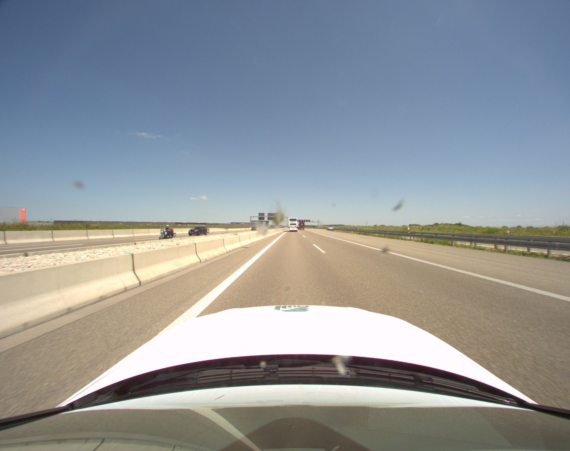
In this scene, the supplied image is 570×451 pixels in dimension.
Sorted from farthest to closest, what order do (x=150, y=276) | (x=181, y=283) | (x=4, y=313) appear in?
(x=150, y=276), (x=181, y=283), (x=4, y=313)

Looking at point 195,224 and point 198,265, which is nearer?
point 198,265

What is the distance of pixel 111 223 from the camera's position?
3400 cm

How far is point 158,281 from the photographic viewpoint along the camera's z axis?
6.21m

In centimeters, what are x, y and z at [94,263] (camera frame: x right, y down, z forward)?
(-419, 83, 461)

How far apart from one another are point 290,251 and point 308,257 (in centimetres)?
251

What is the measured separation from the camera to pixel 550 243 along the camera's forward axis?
9.66 meters

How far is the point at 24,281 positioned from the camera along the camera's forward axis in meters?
3.42

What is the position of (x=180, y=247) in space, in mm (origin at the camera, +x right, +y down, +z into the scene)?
(-4053, 873, 7979)

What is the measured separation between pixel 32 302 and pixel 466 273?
10.2 metres

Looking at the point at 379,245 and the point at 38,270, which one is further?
the point at 379,245

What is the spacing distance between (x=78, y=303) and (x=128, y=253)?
8.46ft

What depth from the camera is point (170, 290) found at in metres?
5.17

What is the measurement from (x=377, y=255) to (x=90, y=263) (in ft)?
34.4

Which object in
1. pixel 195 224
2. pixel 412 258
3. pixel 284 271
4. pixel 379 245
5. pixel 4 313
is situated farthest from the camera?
pixel 195 224

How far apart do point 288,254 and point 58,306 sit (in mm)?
8611

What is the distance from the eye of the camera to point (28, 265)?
168 inches

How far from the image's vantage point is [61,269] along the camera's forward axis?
395 centimetres

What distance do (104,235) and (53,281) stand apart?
1225 inches

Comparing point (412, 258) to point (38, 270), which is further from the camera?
point (412, 258)

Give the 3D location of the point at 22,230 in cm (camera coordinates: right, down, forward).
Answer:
(-2729, 63, 2184)

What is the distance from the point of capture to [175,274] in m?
6.91

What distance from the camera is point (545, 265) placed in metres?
7.68
